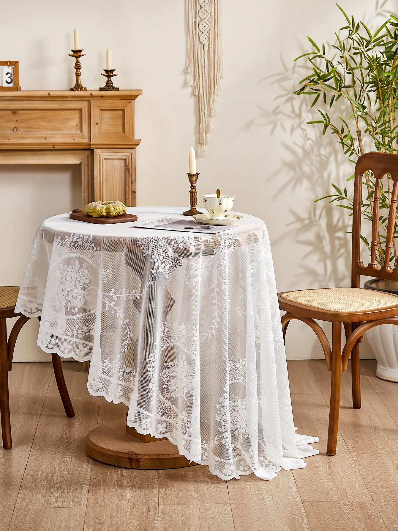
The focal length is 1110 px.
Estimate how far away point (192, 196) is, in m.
3.69
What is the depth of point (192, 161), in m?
3.63
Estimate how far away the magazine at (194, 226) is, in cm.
346.9
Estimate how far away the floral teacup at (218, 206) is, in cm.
352.5
